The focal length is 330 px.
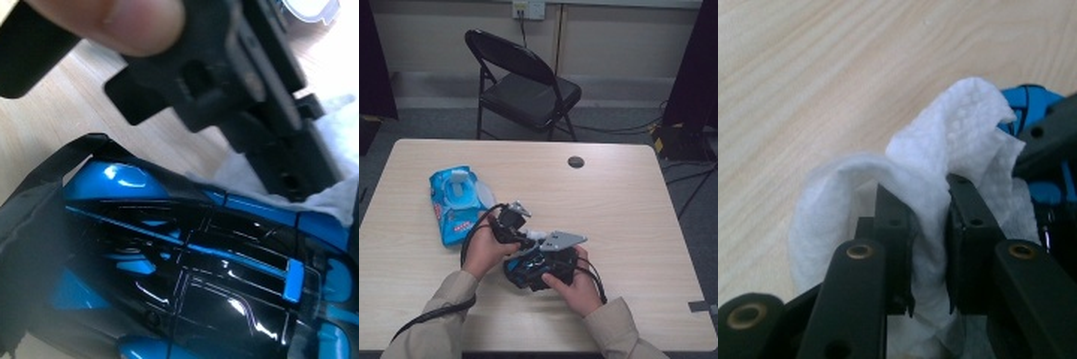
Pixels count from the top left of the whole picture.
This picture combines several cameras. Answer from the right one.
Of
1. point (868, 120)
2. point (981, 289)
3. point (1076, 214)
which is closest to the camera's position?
point (981, 289)

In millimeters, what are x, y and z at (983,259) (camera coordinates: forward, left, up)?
(70, -18, -17)

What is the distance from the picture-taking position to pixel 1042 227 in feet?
0.282

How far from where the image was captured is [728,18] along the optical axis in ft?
0.424

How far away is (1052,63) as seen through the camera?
0.158 m

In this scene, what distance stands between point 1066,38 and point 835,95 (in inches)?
4.89

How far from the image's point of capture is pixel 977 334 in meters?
0.085

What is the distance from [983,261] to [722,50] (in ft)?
0.400

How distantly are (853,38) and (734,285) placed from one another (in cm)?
10.6

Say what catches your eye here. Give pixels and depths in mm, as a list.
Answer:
- crumpled white wipe (949, 150): 88 mm

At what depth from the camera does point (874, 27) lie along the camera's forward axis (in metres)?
0.143

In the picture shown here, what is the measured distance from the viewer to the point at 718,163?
0.108 m

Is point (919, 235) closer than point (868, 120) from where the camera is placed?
Yes

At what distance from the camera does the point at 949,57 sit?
0.146 metres

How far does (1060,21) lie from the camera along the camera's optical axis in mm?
171

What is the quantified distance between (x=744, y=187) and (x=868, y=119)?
5.1 cm

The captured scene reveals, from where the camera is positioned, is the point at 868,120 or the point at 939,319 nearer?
the point at 939,319

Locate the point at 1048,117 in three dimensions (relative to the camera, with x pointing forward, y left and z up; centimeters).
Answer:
(8.8, -4.0, 1.7)
